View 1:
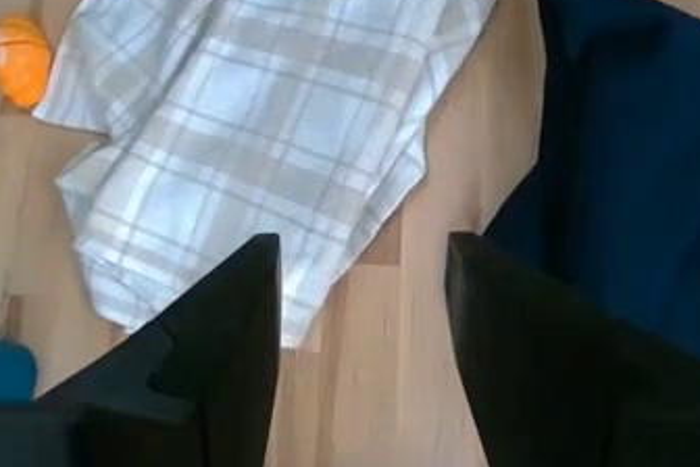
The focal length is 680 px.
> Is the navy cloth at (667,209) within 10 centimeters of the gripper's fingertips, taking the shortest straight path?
No
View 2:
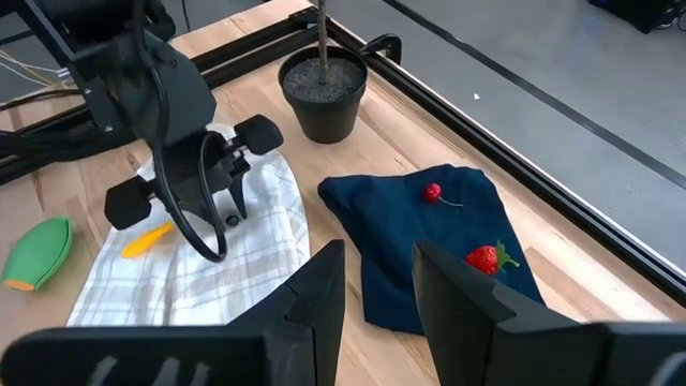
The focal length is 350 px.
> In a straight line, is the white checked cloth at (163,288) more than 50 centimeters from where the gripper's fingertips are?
No
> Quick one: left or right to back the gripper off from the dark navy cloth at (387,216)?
Left
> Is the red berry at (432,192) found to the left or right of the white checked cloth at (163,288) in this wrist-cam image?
Right
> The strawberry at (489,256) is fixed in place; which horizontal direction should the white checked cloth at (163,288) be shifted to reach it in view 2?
Right
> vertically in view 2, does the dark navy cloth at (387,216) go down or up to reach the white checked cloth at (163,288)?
Down
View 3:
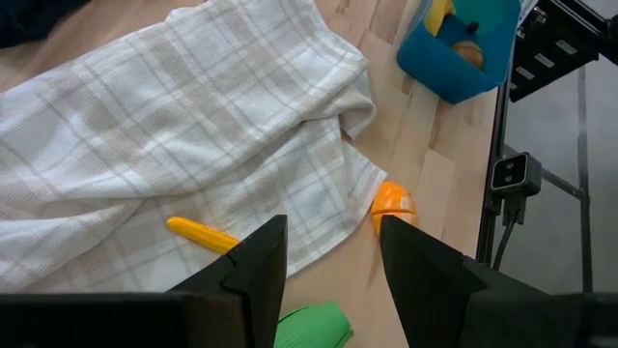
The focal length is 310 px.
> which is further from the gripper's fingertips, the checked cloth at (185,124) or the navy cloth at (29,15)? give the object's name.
The navy cloth
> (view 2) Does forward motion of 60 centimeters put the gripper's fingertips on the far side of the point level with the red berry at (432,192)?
Yes
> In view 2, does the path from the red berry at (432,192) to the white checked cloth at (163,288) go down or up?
Down
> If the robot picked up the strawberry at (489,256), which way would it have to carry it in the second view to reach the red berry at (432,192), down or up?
Up
